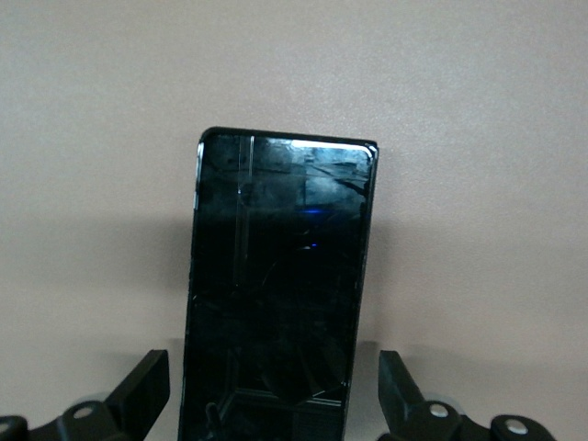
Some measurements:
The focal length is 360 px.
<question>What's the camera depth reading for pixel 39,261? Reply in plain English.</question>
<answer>16.1 cm.</answer>
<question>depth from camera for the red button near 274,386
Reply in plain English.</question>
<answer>This image doesn't seem to have a red button in it.</answer>
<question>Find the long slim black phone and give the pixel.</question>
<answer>275,275</answer>
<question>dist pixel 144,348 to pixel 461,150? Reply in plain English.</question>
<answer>I get 16.3 cm.</answer>
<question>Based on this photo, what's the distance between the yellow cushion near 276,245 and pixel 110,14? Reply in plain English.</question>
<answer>I don't see any yellow cushion in this image.</answer>
